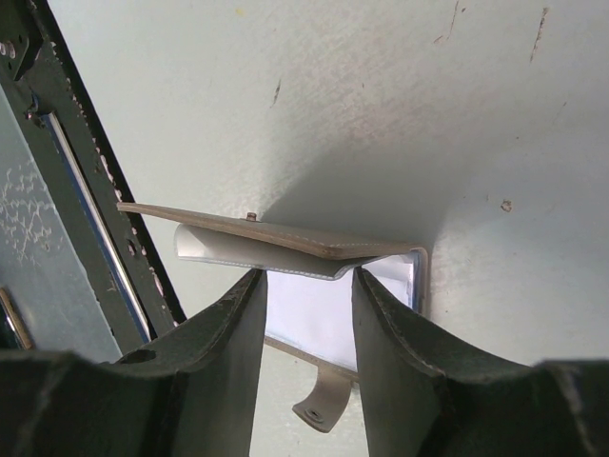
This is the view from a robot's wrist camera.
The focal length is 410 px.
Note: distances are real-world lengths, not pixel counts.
The distance from the point at (520, 215) to the point at (124, 179) is 278 mm.
The photo places the point at (476, 53) at a depth of 140 mm.
The distance between the lens and the point at (124, 179) is 317 mm.
The range from the camera to the point at (467, 196) is 157 mm.
The z-distance from the camera to the point at (320, 26) is 174 mm.
Between the point at (467, 196) and the point at (355, 197), the distance is 51 mm.
